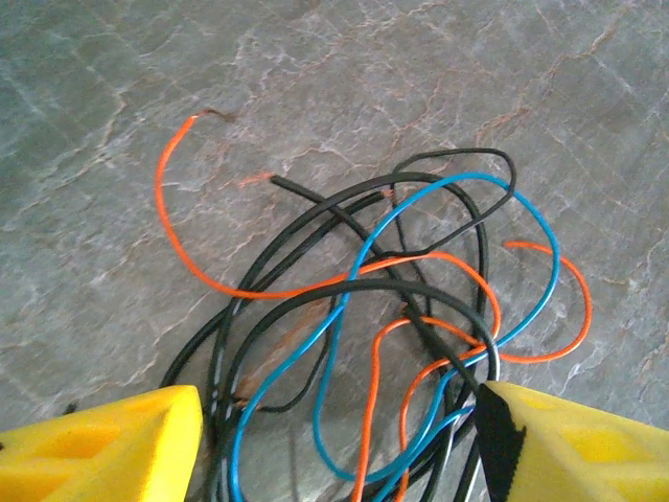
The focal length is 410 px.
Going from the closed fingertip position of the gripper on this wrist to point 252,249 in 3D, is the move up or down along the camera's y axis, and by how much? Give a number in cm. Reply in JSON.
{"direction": "up", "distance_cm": 3.6}

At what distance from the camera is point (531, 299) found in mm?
152

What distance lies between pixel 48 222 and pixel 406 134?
0.123 metres

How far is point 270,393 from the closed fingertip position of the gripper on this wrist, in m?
0.043

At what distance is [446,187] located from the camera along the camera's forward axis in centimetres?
14.9

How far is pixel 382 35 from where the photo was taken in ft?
0.514

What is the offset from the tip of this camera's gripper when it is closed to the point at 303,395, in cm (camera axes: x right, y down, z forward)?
(-0.9, 1.1, 3.7)

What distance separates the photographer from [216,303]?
0.430ft

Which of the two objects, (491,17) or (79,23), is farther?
(491,17)

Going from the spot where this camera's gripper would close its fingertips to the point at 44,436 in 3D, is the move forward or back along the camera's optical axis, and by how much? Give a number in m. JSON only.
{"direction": "back", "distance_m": 0.025}

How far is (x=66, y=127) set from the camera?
5.13 inches

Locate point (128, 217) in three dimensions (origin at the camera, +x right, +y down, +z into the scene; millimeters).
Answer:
(-64, -11, 130)

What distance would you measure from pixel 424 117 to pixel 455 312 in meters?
0.073

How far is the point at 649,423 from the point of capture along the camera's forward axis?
0.153 metres

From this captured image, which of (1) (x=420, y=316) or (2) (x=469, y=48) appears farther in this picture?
(2) (x=469, y=48)

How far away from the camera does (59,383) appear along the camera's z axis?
0.392ft

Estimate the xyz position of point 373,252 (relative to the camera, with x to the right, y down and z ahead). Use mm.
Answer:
(15, 0, 141)

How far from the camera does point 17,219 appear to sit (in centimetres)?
12.4

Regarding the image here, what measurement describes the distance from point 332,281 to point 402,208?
0.108 feet

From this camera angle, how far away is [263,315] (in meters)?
0.133

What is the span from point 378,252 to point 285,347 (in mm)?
44

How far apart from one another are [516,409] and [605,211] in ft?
0.411

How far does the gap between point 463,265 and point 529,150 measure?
0.058 meters

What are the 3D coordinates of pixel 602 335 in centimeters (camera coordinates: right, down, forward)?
(10.4, 3.2, 15.5)

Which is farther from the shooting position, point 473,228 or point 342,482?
point 473,228
